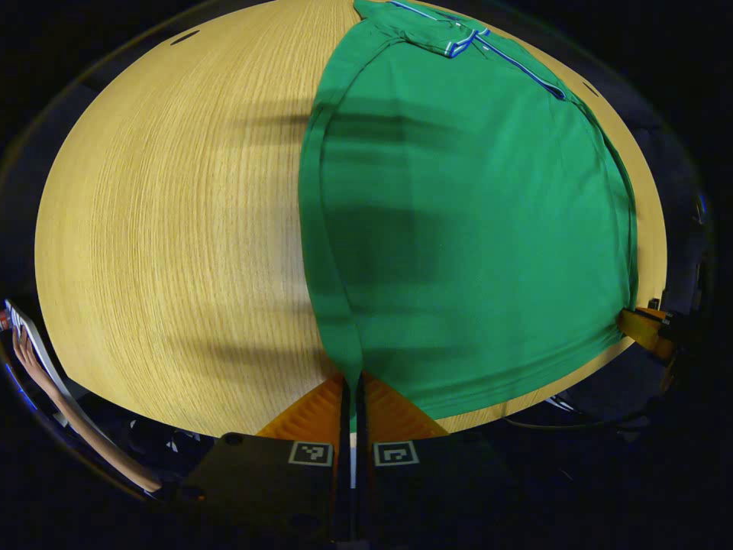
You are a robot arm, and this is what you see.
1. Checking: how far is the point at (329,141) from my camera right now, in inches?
4.3 inches
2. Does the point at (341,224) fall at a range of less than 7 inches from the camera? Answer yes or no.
yes
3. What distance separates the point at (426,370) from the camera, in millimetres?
145 millimetres
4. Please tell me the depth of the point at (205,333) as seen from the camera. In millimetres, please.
121 millimetres
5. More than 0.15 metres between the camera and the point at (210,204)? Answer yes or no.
no
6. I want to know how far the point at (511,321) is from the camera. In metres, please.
0.150 metres
